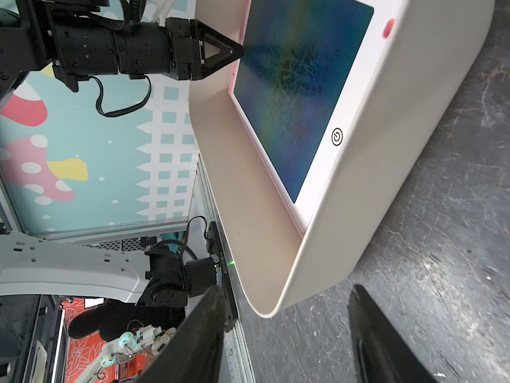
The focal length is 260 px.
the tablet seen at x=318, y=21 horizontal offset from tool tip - right by 2.4 cm
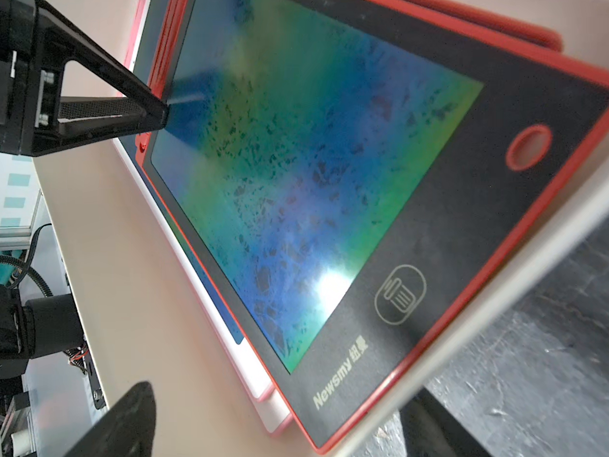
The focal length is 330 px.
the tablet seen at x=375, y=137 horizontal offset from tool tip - right by 3.1 cm
